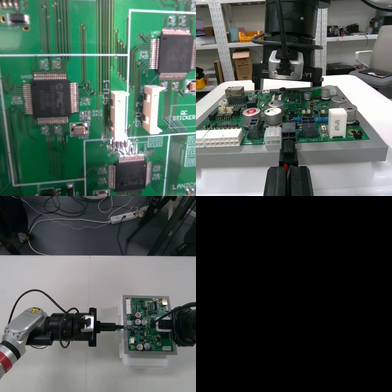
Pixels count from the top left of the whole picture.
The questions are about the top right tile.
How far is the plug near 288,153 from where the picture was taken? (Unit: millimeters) ~116 millimeters
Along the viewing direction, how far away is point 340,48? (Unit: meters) ~2.80 meters
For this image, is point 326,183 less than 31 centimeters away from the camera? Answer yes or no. yes
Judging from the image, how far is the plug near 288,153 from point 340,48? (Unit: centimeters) ~294 centimeters
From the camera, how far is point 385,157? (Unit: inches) ~5 inches
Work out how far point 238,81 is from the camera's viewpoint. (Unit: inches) ~35 inches
